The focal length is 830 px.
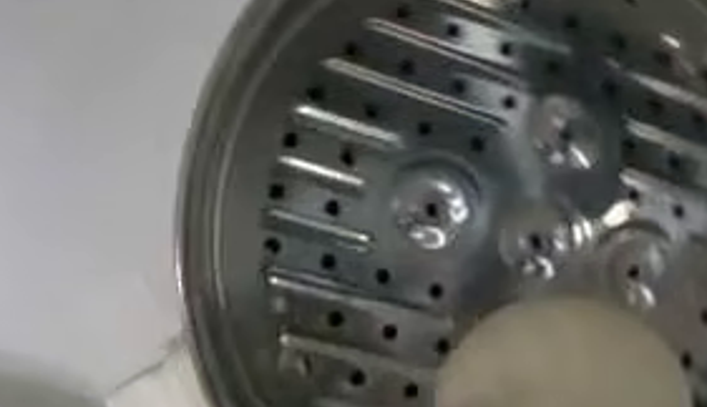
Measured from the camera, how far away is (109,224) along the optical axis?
0.50 meters

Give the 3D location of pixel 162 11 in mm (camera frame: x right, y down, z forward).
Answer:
(-104, -108, 504)

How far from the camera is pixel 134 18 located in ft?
1.65

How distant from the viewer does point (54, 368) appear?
0.49m

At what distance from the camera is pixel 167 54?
0.50 metres

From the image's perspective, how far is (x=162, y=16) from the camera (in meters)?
0.50

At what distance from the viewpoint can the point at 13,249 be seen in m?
0.49

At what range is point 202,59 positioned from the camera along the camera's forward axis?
50.4 cm

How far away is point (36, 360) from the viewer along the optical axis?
49.4 cm

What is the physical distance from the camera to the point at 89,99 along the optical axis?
0.50m
